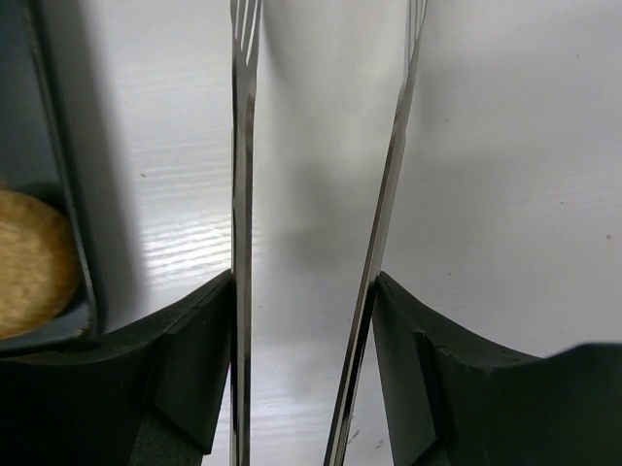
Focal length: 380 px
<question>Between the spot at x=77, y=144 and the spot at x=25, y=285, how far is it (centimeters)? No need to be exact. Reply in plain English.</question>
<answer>distance from the spot at x=25, y=285 to the spot at x=77, y=144 is roughly 7 centimeters</answer>
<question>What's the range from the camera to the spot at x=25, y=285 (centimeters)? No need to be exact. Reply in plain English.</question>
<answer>The depth of the spot at x=25, y=285 is 16 centimeters.</answer>
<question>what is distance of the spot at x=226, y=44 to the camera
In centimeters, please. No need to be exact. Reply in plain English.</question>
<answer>The spot at x=226, y=44 has a depth from the camera of 18 centimeters.</answer>
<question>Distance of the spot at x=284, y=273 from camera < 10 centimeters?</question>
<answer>No.</answer>
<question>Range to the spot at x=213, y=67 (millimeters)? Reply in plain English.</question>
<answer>The camera is separated from the spot at x=213, y=67 by 178 millimeters.</answer>
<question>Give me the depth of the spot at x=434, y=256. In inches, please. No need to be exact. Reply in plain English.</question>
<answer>The z-distance from the camera to the spot at x=434, y=256 is 7 inches.</answer>
